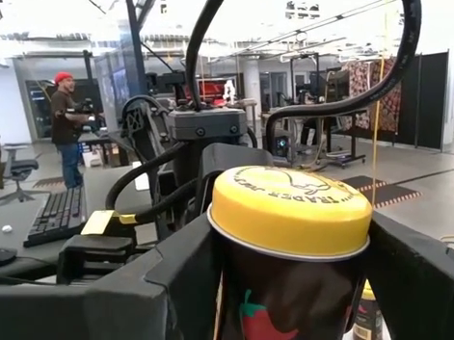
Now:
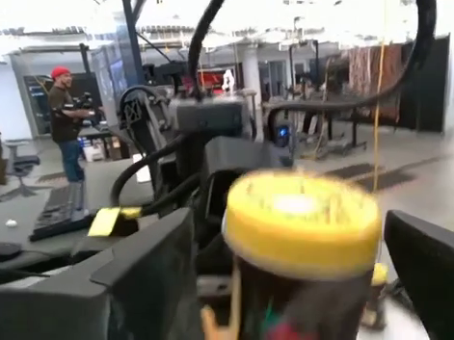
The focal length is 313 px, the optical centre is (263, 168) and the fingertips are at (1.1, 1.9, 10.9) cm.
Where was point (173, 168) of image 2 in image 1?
[172, 178]
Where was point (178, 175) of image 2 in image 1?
[176, 185]
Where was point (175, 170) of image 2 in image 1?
[173, 181]
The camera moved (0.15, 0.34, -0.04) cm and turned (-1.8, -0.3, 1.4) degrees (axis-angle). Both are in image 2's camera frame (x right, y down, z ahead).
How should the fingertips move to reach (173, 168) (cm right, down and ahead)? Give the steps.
In image 1: (172, 178)
Lens distortion: small
With the camera's turn undone = (172, 178) rotated by (1.8, 0.3, -1.4) degrees = (174, 170)
Disparity in y = 170 - 168 = 2 px, too small to triangulate
Estimated depth: about 26.5 cm
Right of the camera = (x - centre x) * depth / focal length = (173 - 263) * 26.5 / 313 = -7.6 cm
Down from the camera = (y - centre y) * depth / focal length = (168 - 168) * 26.5 / 313 = 0.0 cm
From the fingertips = (right, down, depth) - fingertips = (-7.6, 0.0, 26.5) - (1.1, 1.9, 10.9) = (-8.7, -1.9, 15.6) cm
Between the fingers? no
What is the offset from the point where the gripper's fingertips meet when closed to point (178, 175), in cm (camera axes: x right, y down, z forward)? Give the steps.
In image 1: (176, 185)
Lens distortion: small
With the camera's turn undone = (176, 185) rotated by (1.8, 0.3, -1.4) degrees = (178, 177)
Disparity in y = 177 - 175 = 2 px, too small to triangulate
Estimated depth: about 25.8 cm
Right of the camera = (x - centre x) * depth / focal length = (178 - 263) * 25.8 / 313 = -7.0 cm
Down from the camera = (y - centre y) * depth / focal length = (175 - 168) * 25.8 / 313 = 0.6 cm
From the fingertips = (right, down, depth) - fingertips = (-7.0, 0.6, 25.8) - (1.1, 1.9, 10.9) = (-8.1, -1.3, 14.9) cm
Between the fingers? no
